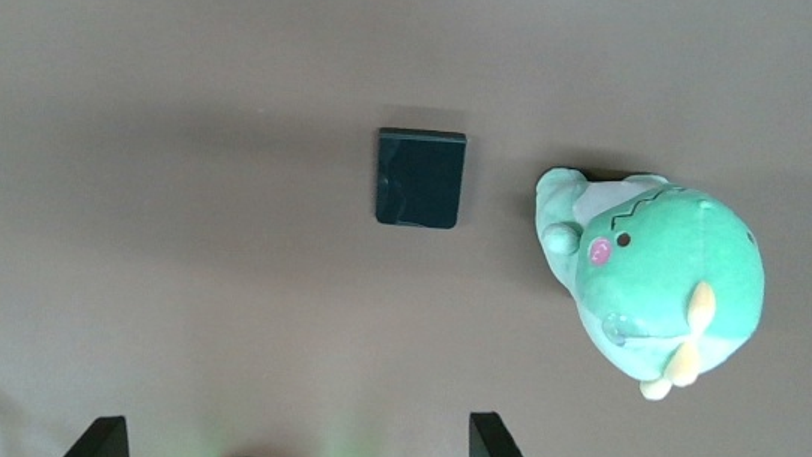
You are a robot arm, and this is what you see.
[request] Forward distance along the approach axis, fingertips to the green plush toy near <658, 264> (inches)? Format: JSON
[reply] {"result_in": 6.3}
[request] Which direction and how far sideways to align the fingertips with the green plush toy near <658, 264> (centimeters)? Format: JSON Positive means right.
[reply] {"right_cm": 19.2}
